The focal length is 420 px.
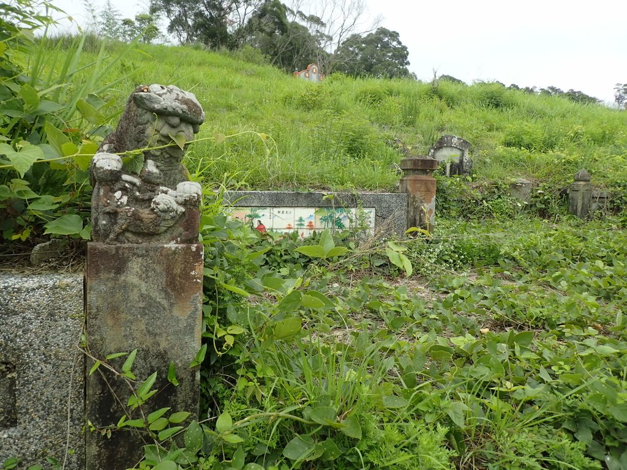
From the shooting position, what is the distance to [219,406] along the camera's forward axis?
1.55m

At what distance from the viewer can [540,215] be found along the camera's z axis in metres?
5.75

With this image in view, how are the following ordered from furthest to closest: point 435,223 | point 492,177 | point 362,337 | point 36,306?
point 492,177, point 435,223, point 362,337, point 36,306

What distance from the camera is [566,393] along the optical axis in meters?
1.54

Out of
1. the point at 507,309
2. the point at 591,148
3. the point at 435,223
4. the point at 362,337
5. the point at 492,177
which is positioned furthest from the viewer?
the point at 591,148

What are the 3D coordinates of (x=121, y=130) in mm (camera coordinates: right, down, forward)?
(-634, -345, 1378)

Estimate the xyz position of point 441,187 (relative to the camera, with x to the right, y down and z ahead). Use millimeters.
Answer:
(1650, -613, 5391)

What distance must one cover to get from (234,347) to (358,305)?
1185 millimetres

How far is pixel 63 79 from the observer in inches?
68.1

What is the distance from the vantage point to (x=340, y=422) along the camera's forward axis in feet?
4.16

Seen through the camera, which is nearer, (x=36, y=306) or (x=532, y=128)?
(x=36, y=306)

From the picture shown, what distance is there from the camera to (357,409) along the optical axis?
131cm

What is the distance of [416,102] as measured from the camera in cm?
827

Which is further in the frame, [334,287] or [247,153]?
[247,153]

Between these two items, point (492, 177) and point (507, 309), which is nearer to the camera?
point (507, 309)

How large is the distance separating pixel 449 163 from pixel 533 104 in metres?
4.81

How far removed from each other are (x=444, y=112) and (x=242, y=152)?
17.0ft

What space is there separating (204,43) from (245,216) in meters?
18.9

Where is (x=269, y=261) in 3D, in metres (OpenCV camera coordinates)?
(-0.36, 0.22, 3.39)

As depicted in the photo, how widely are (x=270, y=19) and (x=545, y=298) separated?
917 inches

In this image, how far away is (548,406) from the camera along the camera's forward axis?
4.83 feet

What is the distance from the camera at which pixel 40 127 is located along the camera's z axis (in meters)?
1.59

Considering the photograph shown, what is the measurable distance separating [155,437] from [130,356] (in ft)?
1.03
